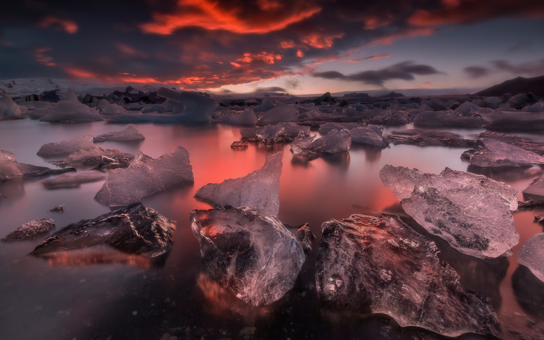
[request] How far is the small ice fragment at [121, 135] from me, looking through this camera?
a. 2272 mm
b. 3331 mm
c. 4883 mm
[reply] c. 4883 mm
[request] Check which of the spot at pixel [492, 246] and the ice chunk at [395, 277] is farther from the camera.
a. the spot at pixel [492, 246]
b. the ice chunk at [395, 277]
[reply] a. the spot at pixel [492, 246]
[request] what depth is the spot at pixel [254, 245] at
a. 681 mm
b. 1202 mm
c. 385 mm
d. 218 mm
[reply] b. 1202 mm
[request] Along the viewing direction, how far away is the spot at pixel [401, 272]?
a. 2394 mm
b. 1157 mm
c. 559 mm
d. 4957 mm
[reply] b. 1157 mm
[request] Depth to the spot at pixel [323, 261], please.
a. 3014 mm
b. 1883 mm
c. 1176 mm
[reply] c. 1176 mm
